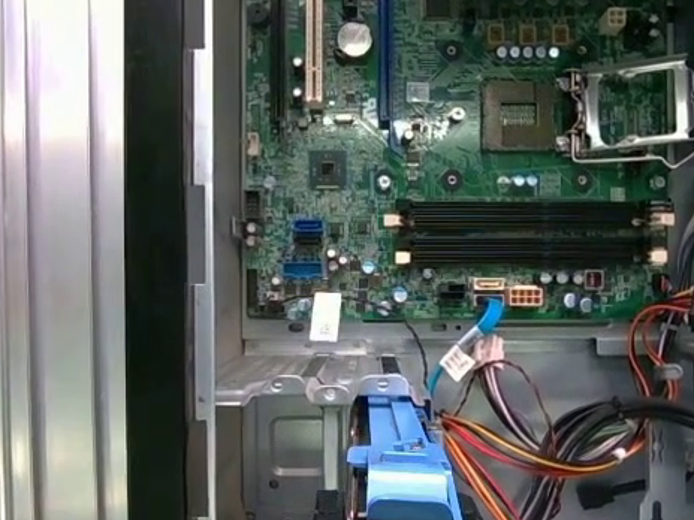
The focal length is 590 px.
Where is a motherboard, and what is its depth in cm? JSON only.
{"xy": [486, 118], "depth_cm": 33.7}
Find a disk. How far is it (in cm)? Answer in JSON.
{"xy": [403, 513], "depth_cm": 12.2}
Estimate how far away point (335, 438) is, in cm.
20.0
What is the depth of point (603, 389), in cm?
34.9
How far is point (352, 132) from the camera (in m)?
0.339
